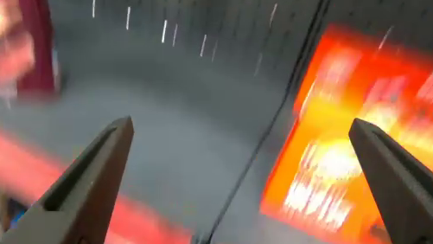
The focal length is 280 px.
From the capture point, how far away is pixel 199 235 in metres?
0.208

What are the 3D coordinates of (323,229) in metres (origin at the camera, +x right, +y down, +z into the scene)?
(0.087, 0.089, 0.225)

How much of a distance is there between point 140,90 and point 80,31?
15.8cm

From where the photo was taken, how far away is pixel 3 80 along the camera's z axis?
0.942 ft

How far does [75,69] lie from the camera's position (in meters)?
0.342

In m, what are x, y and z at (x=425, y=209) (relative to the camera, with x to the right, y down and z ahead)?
(0.057, 0.024, 0.074)

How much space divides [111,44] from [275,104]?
9.53 inches

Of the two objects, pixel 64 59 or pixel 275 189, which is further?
pixel 64 59

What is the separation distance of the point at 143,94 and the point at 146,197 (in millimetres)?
141

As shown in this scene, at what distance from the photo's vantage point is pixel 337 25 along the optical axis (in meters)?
0.404

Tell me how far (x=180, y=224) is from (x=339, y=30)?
35.1 cm

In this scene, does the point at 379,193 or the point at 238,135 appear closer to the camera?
the point at 379,193

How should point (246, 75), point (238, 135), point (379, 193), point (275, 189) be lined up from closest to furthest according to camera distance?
point (379, 193)
point (275, 189)
point (238, 135)
point (246, 75)

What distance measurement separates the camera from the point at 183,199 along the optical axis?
0.229 m

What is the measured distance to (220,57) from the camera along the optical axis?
42.7 centimetres

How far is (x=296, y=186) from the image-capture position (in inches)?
8.69

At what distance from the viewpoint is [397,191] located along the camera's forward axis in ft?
0.287

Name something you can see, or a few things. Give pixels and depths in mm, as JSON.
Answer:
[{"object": "maroon can", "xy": [13, 30], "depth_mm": 262}, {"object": "orange box", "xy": [328, 165], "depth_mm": 200}]
